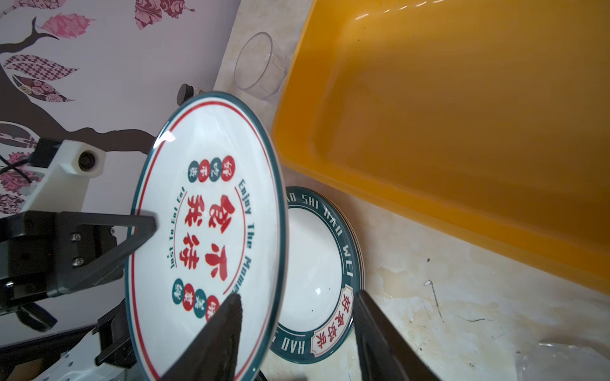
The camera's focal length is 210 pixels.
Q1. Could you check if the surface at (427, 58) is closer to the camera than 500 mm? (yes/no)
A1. yes

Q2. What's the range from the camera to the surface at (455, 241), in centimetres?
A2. 20.6

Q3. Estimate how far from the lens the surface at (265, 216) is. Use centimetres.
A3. 11.3

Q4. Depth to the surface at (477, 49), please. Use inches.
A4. 8.5

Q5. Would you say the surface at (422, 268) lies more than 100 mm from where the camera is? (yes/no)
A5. yes

